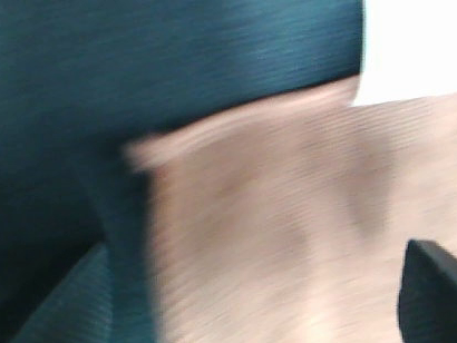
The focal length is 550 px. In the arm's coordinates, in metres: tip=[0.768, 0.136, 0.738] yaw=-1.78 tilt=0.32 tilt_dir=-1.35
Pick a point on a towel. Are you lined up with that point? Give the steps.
Towel: at (347, 195)
Spot straight below the gripper: (242, 261)
Offset right in the picture ≈ 0.026 m
Offset up in the picture ≈ 0.015 m
Picture right, in the arm's axes = (cos(yaw), sin(yaw)) = (cos(-1.78), sin(-1.78)) = (-0.208, -0.978)
Picture up, in the arm's axes = (-sin(yaw), cos(yaw)) = (0.978, -0.208)
Move = offset right × picture right + offset up × picture up = 0.026 × (-0.208, -0.978) + 0.015 × (0.978, -0.208) = (0.009, -0.029) m
Target = tip + move = (0.768, 0.136) + (0.009, -0.029) = (0.777, 0.107) m
Length of the move = √(0.009² + (-0.029)²) = 0.030 m
Lined up (within 0.02 m)? 0.030 ≥ 0.02, so no
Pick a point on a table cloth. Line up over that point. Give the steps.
Table cloth: at (124, 3)
Spot straight below the gripper: (242, 261)
Offset right in the picture ≈ -0.025 m
Offset up in the picture ≈ 0.059 m
Picture right, in the arm's axes = (cos(yaw), sin(yaw)) = (cos(-1.78), sin(-1.78)) = (-0.208, -0.978)
Picture up, in the arm's axes = (-sin(yaw), cos(yaw)) = (0.978, -0.208)
Move = offset right × picture right + offset up × picture up = -0.025 × (-0.208, -0.978) + 0.059 × (0.978, -0.208) = (0.063, 0.012) m
Target = tip + move = (0.768, 0.136) + (0.063, 0.012) = (0.831, 0.148) m
Length of the move = √(0.063² + 0.012²) = 0.064 m
Lined up before moving (within 0.02 m)? 0.064 ≥ 0.02, so no
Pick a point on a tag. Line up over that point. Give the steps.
Tag: at (426, 33)
Spot straight below the gripper: (242, 261)
Offset right in the picture ≈ 0.044 m
Offset up in the picture ≈ 0.053 m
Picture right, in the arm's axes = (cos(yaw), sin(yaw)) = (cos(-1.78), sin(-1.78)) = (-0.208, -0.978)
Picture up, in the arm's axes = (-sin(yaw), cos(yaw)) = (0.978, -0.208)
Move = offset right × picture right + offset up × picture up = 0.044 × (-0.208, -0.978) + 0.053 × (0.978, -0.208) = (0.043, -0.054) m
Target = tip + move = (0.768, 0.136) + (0.043, -0.054) = (0.811, 0.082) m
Length of the move = √(0.043² + (-0.054)²) = 0.069 m
Lined up before moving (within 0.02 m)? 0.069 ≥ 0.02, so no
